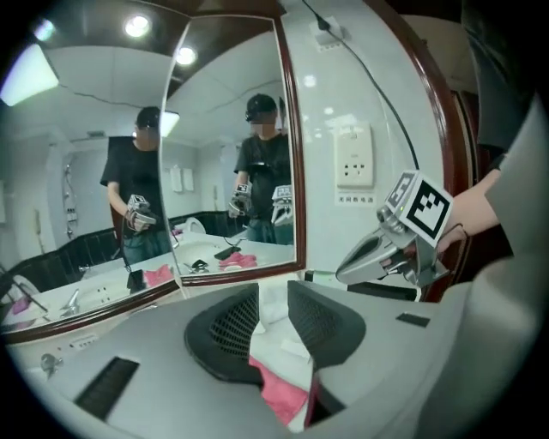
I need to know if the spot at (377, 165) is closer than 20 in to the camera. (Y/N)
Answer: Y
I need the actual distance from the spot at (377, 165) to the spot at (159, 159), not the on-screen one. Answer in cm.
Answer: about 52.7 cm
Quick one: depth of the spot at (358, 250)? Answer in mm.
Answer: about 201 mm
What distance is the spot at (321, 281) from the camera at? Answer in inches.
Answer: about 12.2 in
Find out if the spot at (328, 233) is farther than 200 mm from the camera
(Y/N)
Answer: Y
